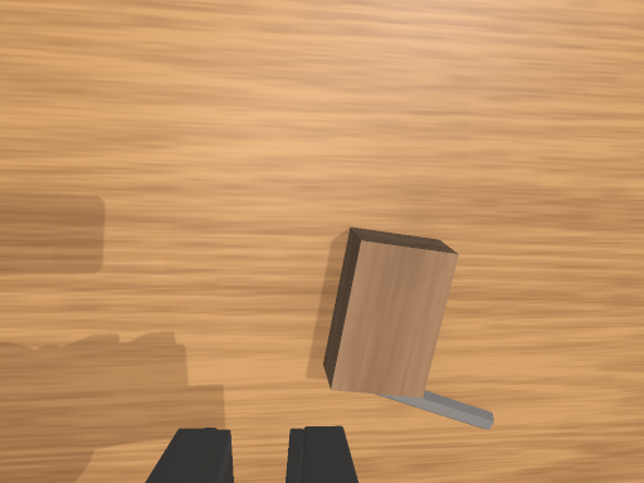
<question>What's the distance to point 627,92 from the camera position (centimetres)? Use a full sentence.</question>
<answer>In camera coordinates, point 627,92 has a depth of 18.5cm.</answer>
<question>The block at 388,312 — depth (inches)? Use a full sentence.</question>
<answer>The z-distance from the camera to the block at 388,312 is 6.9in.</answer>
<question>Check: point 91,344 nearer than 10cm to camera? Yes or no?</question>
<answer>no</answer>
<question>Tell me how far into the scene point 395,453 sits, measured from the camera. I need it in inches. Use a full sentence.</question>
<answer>From the lens, point 395,453 is about 8.3in away.</answer>
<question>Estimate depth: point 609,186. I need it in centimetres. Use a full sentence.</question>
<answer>Point 609,186 is at a depth of 19.3cm.</answer>
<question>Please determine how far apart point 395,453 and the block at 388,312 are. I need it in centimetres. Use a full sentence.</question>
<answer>The distance separating point 395,453 and the block at 388,312 is roughly 7.1cm.</answer>
